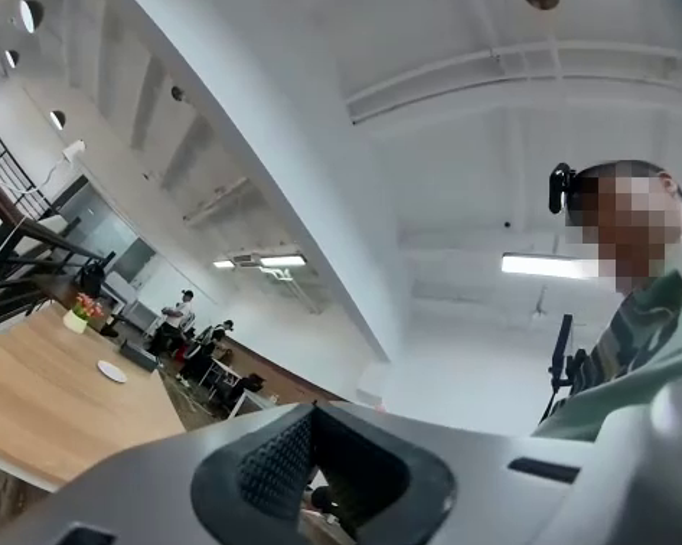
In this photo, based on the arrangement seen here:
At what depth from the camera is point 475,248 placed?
2.254m

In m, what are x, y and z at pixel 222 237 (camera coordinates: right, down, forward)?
(-3.168, -1.013, 5.355)

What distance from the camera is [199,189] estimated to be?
4275 mm

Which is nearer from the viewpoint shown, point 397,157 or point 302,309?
point 397,157

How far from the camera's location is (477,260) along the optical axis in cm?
247.8

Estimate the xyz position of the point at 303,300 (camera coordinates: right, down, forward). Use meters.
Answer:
(-0.767, 0.580, 4.409)

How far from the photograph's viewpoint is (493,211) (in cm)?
210.0

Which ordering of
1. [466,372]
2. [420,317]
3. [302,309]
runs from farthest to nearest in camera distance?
[302,309] > [420,317] > [466,372]

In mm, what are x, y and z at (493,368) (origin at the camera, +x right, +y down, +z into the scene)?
(1995, 1171, 2405)

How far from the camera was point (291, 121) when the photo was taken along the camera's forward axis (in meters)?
1.445

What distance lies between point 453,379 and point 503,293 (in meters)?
1.297

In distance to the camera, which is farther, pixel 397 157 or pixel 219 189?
pixel 219 189

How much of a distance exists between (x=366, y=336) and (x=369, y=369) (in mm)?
736

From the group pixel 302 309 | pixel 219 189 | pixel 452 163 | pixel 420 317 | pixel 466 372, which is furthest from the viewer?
pixel 302 309

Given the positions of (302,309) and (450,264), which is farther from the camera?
(302,309)

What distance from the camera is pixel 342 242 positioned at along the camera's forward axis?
1.921m

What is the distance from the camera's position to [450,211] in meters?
2.357

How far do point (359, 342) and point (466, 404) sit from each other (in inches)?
75.44

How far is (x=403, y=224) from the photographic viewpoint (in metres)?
2.776

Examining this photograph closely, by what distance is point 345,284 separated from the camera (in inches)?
76.72

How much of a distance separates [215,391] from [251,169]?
4405 mm

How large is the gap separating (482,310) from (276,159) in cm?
298.2

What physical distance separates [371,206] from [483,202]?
1.187 metres
